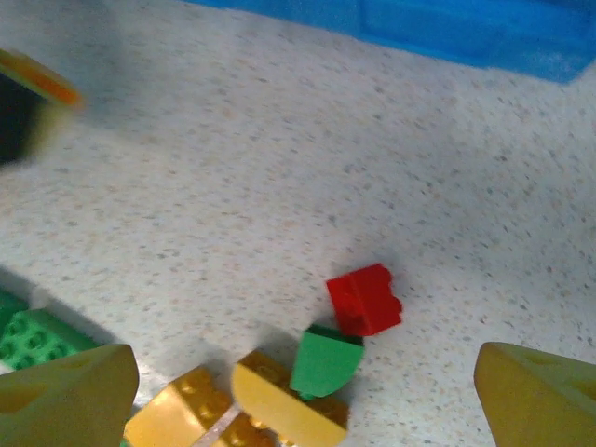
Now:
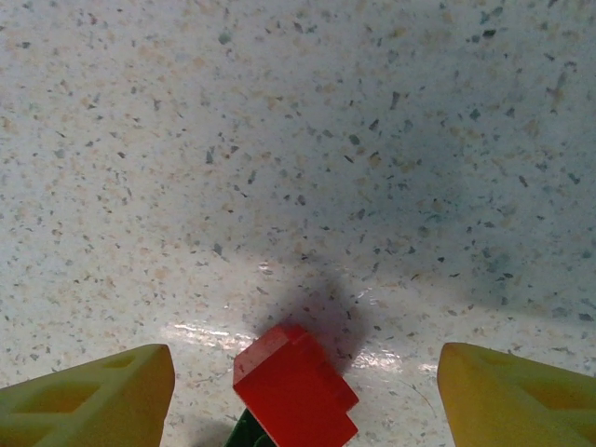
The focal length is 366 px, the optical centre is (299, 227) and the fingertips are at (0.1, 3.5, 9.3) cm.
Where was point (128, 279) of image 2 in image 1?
[264, 222]
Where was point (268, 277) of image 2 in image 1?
[357, 242]
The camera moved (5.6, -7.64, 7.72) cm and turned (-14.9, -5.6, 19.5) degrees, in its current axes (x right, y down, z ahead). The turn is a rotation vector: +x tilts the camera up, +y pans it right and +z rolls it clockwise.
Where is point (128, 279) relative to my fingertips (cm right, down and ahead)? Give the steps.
In image 1: (264, 222)
Lens distortion: small
Corrected for the turn = (264, 222) rotated by (14.9, 5.6, -19.5) degrees = (283, 133)
Shift in x = 283 − 128 = 155 px
Pixels from centre = 283 − 299 = -16 px
Depth = (focal length × move right − pixels from centre × move ahead) ÷ shift = (366 × 5.6 − (-16) × 7.72) ÷ 155 = (2049.6 − (-123.52)) ÷ 155 = 2173.12 ÷ 155 = 14.0 cm
Right of the camera = (x − centre x) × depth ÷ focal length = (128 − 299) × 14.0 ÷ 366 = -6.5 cm
Down from the camera = (y − centre y) × depth ÷ focal length = (279 − 227) × 14.0 ÷ 366 = 2.0 cm
From the fingertips = (right, down, depth) − fingertips = (-6.5, 2.0, 14.0) − (0.1, 3.5, 9.3) = (-6.6, -1.5, 4.7) cm
If I closed now, would that point be between the fingertips? no
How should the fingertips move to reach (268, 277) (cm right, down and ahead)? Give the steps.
In image 1: (357, 242)
Lens distortion: small
Corrected for the turn = (357, 242) rotated by (14.9, 5.6, -19.5) degrees = (381, 119)
Shift in y = 119 − 277 = -158 px
Pixels from centre = 119 − 227 = -108 px
Depth = (focal length × move down − pixels from centre × move ahead) ÷ shift = (366 × (-7.64) − (-108) × 7.72) ÷ (-158) = (-2796.24 − (-833.76)) ÷ (-158) = -1962.48 ÷ (-158) = 12.4 cm
Right of the camera = (x − centre x) × depth ÷ focal length = (268 − 299) × 12.4 ÷ 366 = -1.1 cm
Down from the camera = (y − centre y) × depth ÷ focal length = (277 − 227) × 12.4 ÷ 366 = 1.7 cm
From the fingertips = (right, down, depth) − fingertips = (-1.1, 1.7, 12.4) − (0.1, 3.5, 9.3) = (-1.2, -1.8, 3.1) cm
If I closed now, would that point be between the fingertips? no
